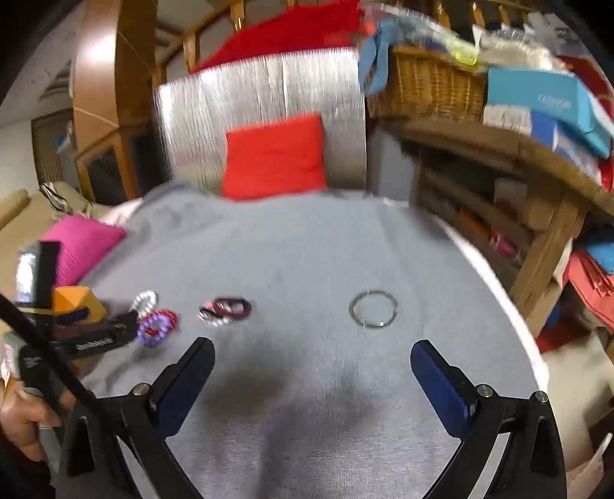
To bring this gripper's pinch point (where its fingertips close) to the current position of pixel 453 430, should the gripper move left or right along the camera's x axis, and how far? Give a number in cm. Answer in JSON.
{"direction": "right", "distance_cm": 5.1}

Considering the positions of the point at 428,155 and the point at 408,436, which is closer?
the point at 408,436

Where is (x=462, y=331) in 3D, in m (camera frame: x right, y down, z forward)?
(0.191, 0.077, 0.247)

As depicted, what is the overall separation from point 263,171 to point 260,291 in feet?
2.026

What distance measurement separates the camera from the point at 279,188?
2.581ft

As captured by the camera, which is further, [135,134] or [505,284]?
[135,134]

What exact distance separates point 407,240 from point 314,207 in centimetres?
27.3

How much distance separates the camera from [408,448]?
0.495ft

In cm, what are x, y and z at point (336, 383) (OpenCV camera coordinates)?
(2.6, 11.3, 21.7)

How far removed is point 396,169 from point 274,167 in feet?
1.830

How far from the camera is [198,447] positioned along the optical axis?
0.515 ft

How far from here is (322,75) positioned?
2.342 ft

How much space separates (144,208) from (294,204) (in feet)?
1.663

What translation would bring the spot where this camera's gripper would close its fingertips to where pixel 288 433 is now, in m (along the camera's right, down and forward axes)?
(-0.021, 0.111, 0.047)

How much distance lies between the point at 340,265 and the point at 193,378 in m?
0.315

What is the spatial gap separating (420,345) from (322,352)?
0.540 ft

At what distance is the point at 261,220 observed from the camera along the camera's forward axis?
0.561 metres

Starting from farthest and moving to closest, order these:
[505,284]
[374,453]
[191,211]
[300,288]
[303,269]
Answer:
[191,211] > [505,284] > [303,269] > [300,288] > [374,453]

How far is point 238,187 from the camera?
2.630ft

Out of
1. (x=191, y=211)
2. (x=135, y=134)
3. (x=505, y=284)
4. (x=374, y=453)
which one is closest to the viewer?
(x=374, y=453)

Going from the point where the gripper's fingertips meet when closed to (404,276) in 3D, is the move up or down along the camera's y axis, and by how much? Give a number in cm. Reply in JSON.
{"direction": "up", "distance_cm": 2.6}

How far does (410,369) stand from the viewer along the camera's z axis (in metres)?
0.219

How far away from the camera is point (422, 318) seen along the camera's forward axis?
0.892 ft

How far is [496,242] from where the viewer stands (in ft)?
1.850

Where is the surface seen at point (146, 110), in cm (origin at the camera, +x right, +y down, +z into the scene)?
(-80.6, -78.0, 73.9)

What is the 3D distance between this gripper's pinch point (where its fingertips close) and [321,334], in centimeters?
14.7
